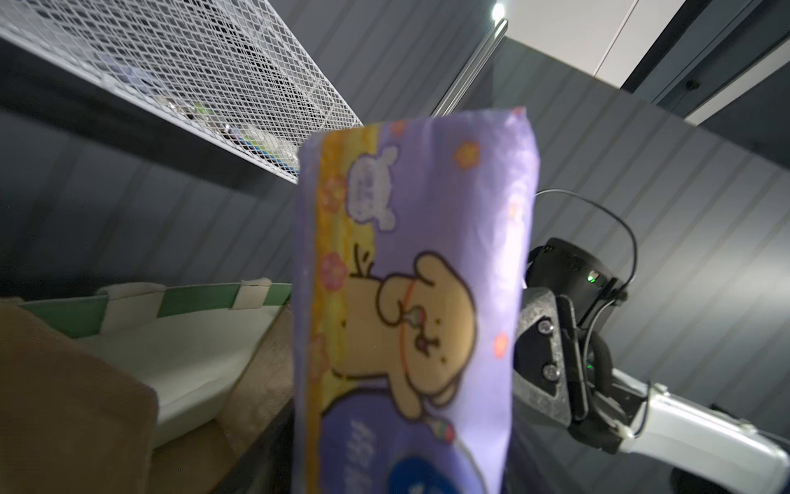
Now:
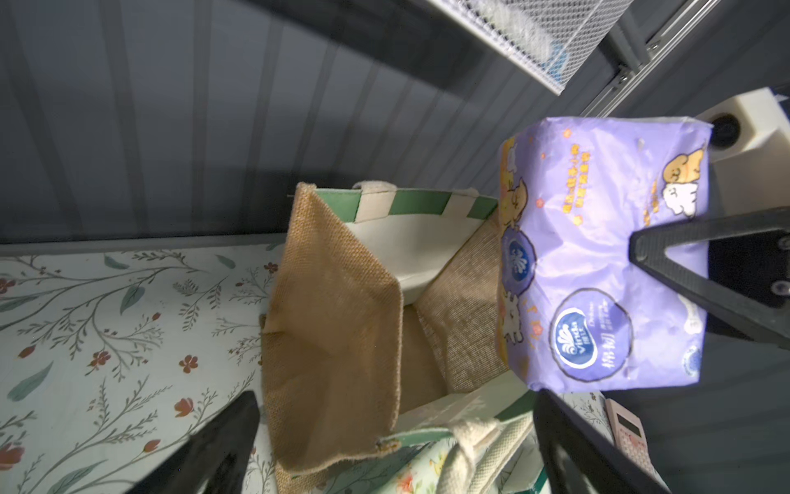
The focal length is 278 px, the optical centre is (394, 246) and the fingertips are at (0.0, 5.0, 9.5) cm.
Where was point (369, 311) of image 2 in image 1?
[115, 443]
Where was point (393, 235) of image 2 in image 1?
[168, 339]
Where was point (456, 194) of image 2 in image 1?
[245, 285]
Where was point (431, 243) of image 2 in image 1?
[225, 339]
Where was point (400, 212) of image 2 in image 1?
[175, 312]
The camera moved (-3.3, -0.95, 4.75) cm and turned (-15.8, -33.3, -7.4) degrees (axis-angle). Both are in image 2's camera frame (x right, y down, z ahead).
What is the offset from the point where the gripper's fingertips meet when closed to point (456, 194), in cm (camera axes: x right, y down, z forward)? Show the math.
In image 1: (245, 285)
Lens distortion: small
Corrected for the turn = (245, 285) rotated by (15.8, 33.3, 7.4) degrees = (421, 198)
Parallax in x = 421 - 456 = -35 px
Pixels from centre = 421 - 394 = 27 px
Depth = (focal length * move right - pixels from centre * move ahead) / parallax = (278 * (-3.3) - 27 * 4.75) / (-35) = (-917.4 - 128.25) / (-35) = -1045.65 / (-35) = 29.9 cm
Right of the camera ~ 6.6 cm
Down from the camera ~ -5.2 cm
Offset = (right, down, depth) - fingertips = (6.6, -5.2, 29.9) - (0.0, 5.0, 9.5) = (6.6, -10.2, 20.4) cm
If I closed now, would that point be between the fingertips? no
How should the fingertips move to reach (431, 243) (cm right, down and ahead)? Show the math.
In image 1: (225, 339)
Lens distortion: small
Corrected for the turn = (225, 339) rotated by (15.8, 33.3, 7.4) degrees = (403, 241)
Parallax in x = 403 - 431 = -28 px
Pixels from centre = 403 - 394 = 9 px
Depth = (focal length * move right - pixels from centre * move ahead) / parallax = (278 * (-3.3) - 9 * 4.75) / (-28) = (-917.4 - 42.75) / (-28) = -960.15 / (-28) = 34.3 cm
Right of the camera = (x - centre x) * depth / focal length = (431 - 394) * 34.3 / 278 = 4.6 cm
Down from the camera = (y - centre y) * depth / focal length = (243 - 246) * 34.3 / 278 = -0.4 cm
Offset = (right, down, depth) - fingertips = (4.6, -0.4, 34.3) - (0.0, 5.0, 9.5) = (4.6, -5.4, 24.8) cm
If I closed now, would that point be between the fingertips? no
